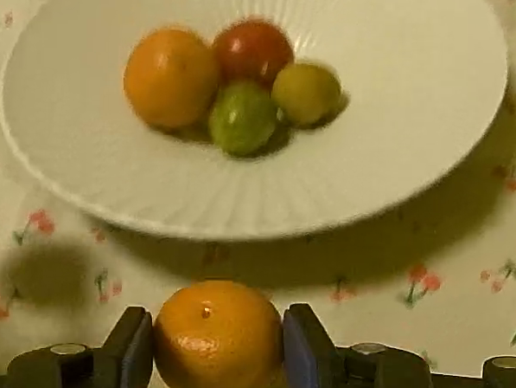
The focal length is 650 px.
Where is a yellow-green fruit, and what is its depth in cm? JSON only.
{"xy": [307, 93], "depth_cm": 25.9}
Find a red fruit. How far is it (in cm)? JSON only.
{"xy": [254, 49], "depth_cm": 26.9}
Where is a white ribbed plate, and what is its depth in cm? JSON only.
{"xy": [413, 42], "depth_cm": 27.5}
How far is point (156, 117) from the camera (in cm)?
25.9
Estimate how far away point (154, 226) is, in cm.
20.2
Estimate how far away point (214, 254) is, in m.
0.238
